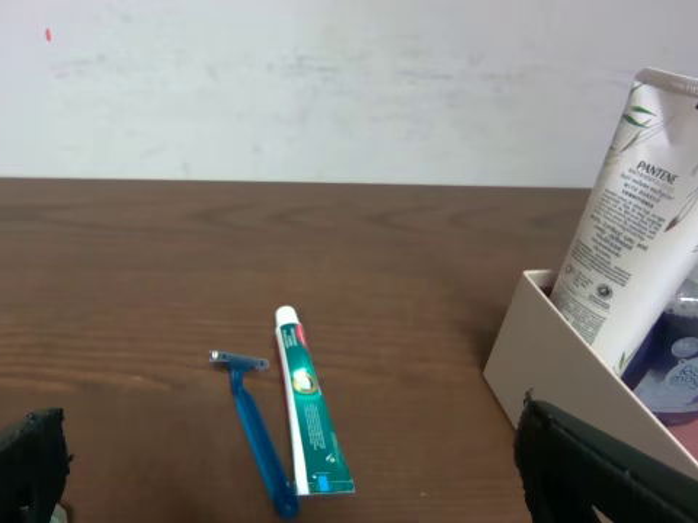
<question>Suppose a caption reads 'the bottle at x=688, y=361 appears on the right side of the teal Colgate toothpaste tube at x=323, y=472'. Is the caption correct?</question>
<answer>Yes</answer>
<question>Picture this frame reflected across its vertical center line. On which side of the bottle at x=688, y=361, right or left, does the blue razor at x=281, y=491 land?</question>
<answer>Right</answer>
<question>If y increases upward from the bottom of the image, is the y of the bottle at x=688, y=361 minus the y of the blue razor at x=281, y=491 negative or positive?</question>
<answer>Positive</answer>
